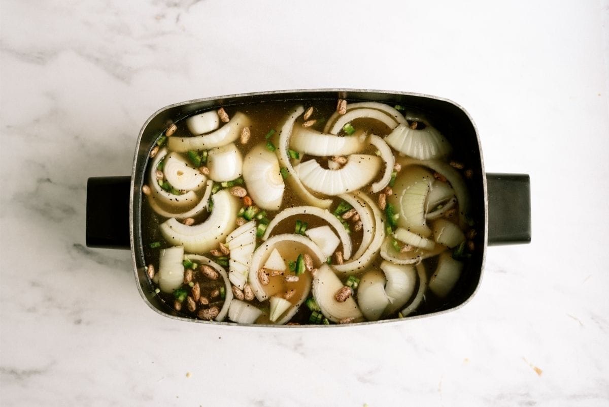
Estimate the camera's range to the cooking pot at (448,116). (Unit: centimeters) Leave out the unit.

61.6

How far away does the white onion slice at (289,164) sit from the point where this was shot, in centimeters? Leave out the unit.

61.7

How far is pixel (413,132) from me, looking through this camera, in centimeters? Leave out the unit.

61.6

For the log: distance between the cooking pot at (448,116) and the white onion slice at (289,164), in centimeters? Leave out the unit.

15.4

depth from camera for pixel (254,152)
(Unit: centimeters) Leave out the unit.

61.8

